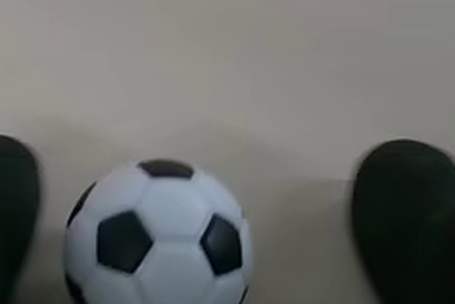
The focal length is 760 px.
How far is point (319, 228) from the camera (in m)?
0.101
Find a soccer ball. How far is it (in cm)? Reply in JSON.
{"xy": [158, 253], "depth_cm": 8.5}
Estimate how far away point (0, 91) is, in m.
0.123
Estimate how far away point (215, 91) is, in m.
0.122
